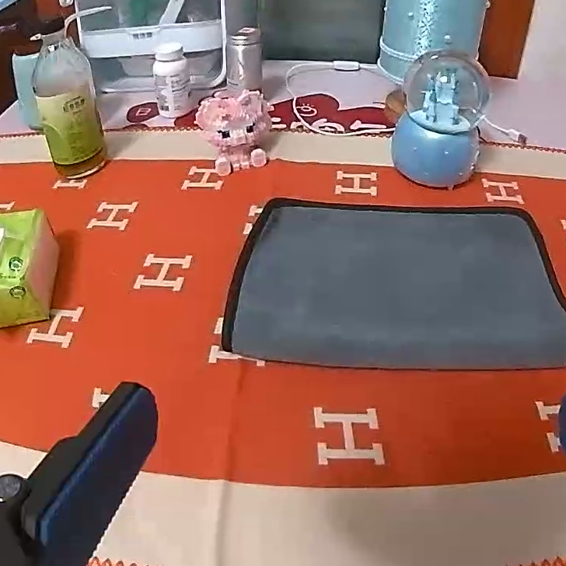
If the camera's view of one object were obstructed by the other after lining them up, which would be doing the obstructing, the blue snow globe or the tissue pack? Return JSON.

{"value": "the tissue pack"}

For someone standing across from the camera and looking straight back at it, is the blue snow globe to the right or left of the bottle @ (64, 91)? Return JSON.

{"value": "left"}

Which way should a virtual pan shift the view, right or left, so that the blue snow globe drifts toward the edge? Return JSON.

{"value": "left"}

Seen through the front of a slide of this image, which side holds the bottle @ (64, 91), left or right? Return JSON.

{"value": "left"}

Taking image rows numbered from the bottom, is the row of the bottle @ (64, 91) minus the row of the tissue pack negative or positive? Return JSON.

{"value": "positive"}

